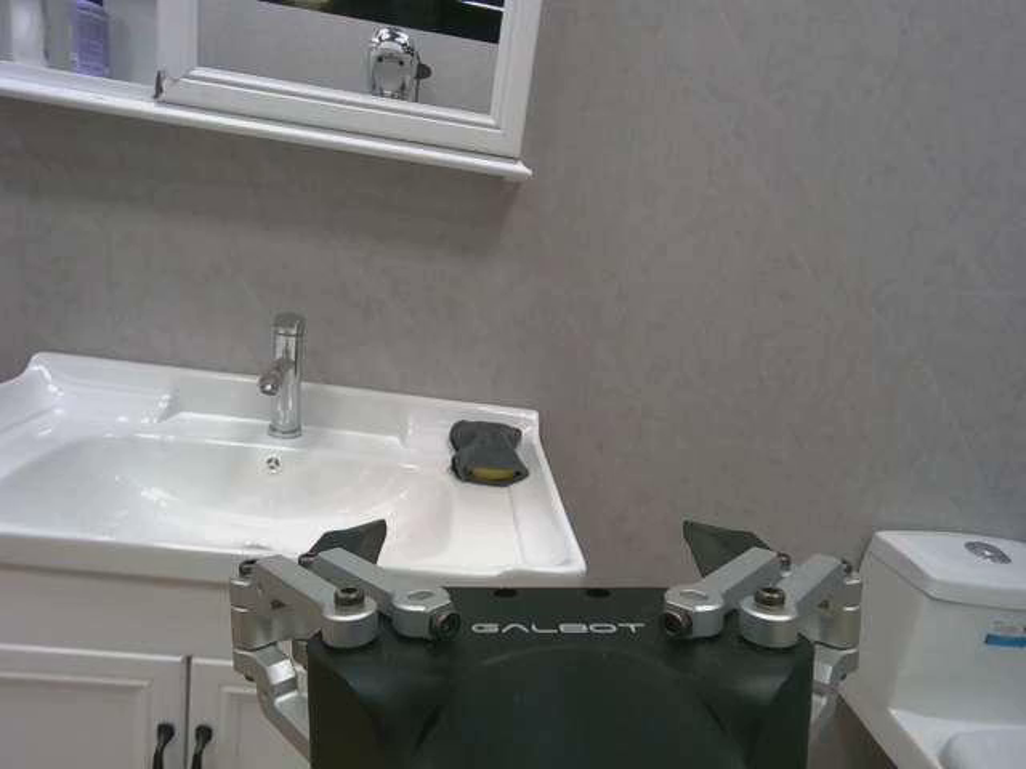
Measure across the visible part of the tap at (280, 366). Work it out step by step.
Real span ≈ 18.9 cm
Endpoints: (278, 436), (283, 313)
Span in pixels = sqrt((283 - 278)^2 + (436 - 313)^2) = 123 px
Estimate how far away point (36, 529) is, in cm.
55.3
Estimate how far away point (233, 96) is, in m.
0.772
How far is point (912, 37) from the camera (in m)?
0.901
